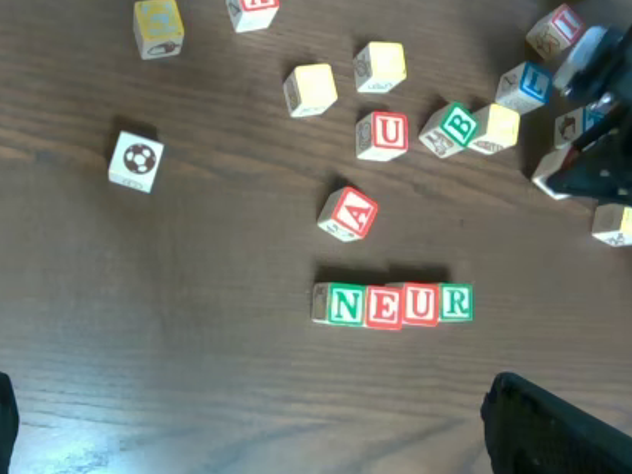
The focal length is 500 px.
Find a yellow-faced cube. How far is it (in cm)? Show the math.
Pixel: (158, 26)
Endpoints: (136, 31), (181, 24)
Span in the image = √((181 - 136)² + (31 - 24)²) = 46 px
True span ≈ 3.3 cm
Distance = focal length · true span / span in the image = 500 · 3.3 / 46 = 35.9 cm
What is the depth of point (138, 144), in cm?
33.7
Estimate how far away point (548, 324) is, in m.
0.43
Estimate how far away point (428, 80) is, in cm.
44.0
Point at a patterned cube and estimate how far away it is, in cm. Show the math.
Pixel: (384, 126)
Endpoints: (356, 136), (407, 136)
Span in the image = 407 - 356 = 51 px
True span ≈ 3.9 cm
Distance = focal length · true span / span in the image = 500 · 3.9 / 51 = 38.2 cm
